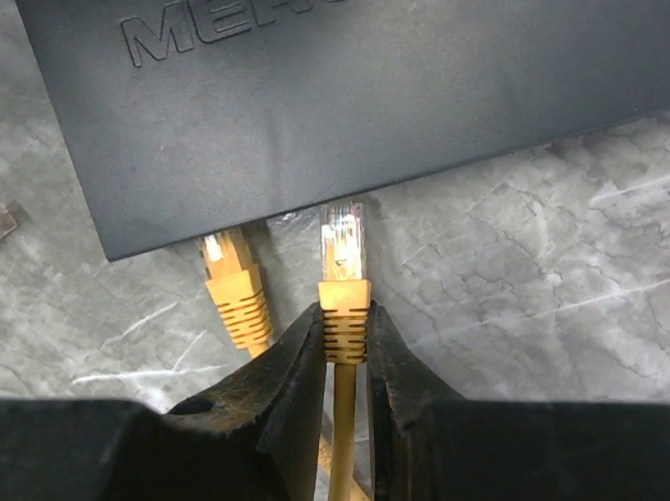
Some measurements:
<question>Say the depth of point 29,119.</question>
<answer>0.160 metres</answer>
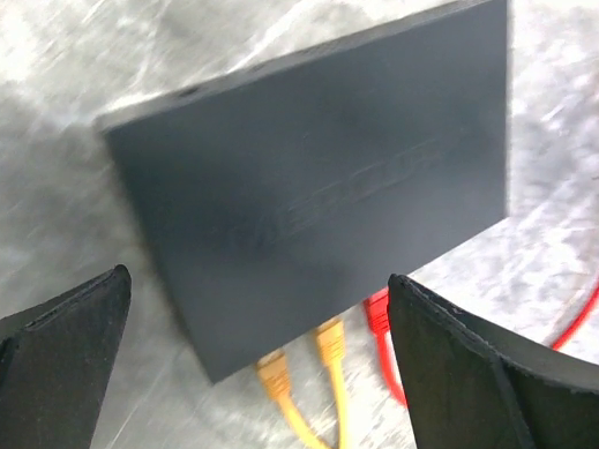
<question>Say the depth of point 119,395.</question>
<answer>0.173 metres</answer>
